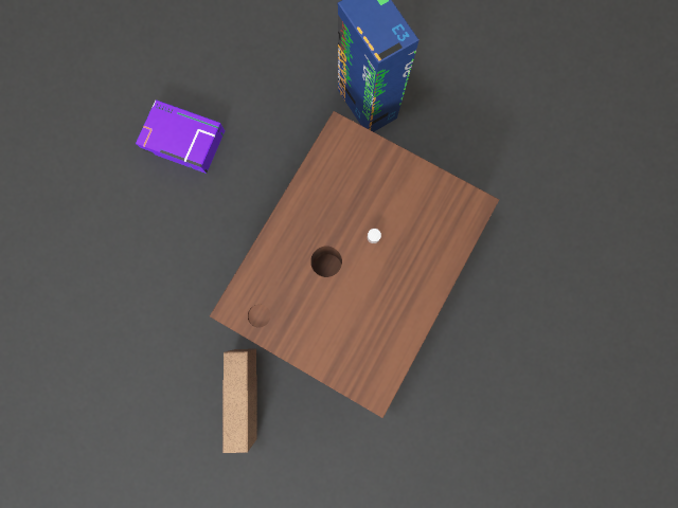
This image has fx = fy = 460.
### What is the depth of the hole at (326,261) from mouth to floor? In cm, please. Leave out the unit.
4.2

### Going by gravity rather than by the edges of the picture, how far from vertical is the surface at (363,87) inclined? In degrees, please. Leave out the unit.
0

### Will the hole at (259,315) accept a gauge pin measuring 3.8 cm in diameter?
no

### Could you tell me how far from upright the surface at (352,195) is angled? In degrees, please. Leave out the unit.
90

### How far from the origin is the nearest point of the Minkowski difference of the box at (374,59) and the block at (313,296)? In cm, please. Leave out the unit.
2.2

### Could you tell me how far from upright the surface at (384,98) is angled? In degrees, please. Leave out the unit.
0

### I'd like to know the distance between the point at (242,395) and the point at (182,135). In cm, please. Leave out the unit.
23.3

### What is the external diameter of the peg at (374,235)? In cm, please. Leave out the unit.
1.0

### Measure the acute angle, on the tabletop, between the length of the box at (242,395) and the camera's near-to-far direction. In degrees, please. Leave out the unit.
1

